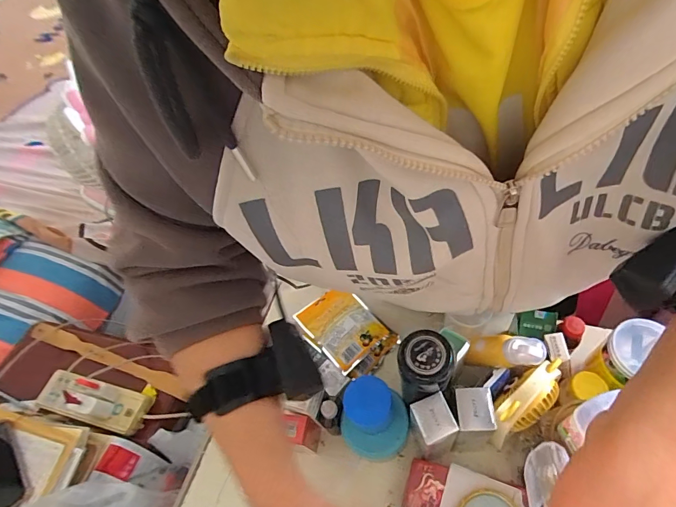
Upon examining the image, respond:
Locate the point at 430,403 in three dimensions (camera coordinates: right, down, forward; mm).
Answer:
(113, 182, 456)

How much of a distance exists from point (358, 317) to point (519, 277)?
16.02 inches

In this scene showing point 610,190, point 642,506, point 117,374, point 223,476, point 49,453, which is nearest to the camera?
point 642,506

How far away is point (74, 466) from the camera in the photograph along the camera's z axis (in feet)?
2.248

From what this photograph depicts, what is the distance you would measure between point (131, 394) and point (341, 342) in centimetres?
43.8

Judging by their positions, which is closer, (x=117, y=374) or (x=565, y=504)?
(x=565, y=504)

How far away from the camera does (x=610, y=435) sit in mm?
185

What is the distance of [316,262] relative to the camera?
0.885ft

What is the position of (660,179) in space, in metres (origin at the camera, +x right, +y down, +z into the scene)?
(0.195, -0.045, 0.212)

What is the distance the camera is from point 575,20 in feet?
0.489

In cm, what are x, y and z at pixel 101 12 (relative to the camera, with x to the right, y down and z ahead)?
(-10.6, -10.9, 18.7)

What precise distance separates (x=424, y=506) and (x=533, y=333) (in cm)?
28.0

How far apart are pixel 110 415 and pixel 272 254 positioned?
714 mm

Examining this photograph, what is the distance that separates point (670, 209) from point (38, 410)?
1080mm

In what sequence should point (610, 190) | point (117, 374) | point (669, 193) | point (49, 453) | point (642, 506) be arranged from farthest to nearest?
point (117, 374)
point (49, 453)
point (610, 190)
point (669, 193)
point (642, 506)

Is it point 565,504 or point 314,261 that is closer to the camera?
point 565,504

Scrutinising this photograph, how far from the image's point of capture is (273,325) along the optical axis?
14.00 inches

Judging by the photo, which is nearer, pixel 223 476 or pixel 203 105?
pixel 203 105

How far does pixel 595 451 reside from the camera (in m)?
0.185

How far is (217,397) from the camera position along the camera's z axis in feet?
1.030

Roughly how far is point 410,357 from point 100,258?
100.4 centimetres

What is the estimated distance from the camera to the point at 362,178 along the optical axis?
231 millimetres

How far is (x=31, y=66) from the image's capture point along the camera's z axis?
208.9 cm
